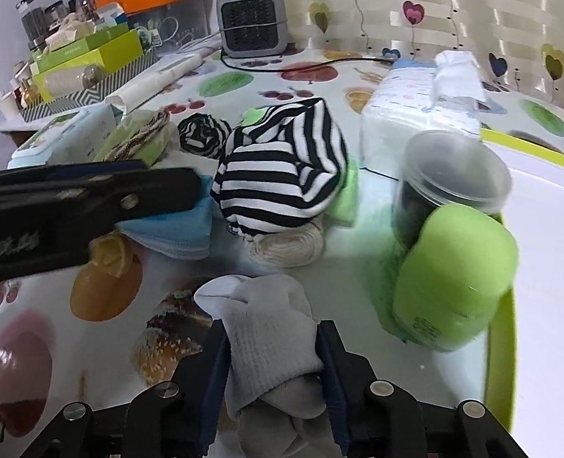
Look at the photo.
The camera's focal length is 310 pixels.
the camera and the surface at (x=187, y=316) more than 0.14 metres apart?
yes
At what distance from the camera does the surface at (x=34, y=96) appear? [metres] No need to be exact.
0.59 metres
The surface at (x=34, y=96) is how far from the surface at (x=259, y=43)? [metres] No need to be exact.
0.63 metres
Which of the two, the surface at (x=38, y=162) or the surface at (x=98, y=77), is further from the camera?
the surface at (x=98, y=77)
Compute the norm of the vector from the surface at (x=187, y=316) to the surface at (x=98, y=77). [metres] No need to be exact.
0.57 metres
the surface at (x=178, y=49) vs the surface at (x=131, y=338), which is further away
the surface at (x=178, y=49)
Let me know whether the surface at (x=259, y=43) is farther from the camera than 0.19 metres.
yes
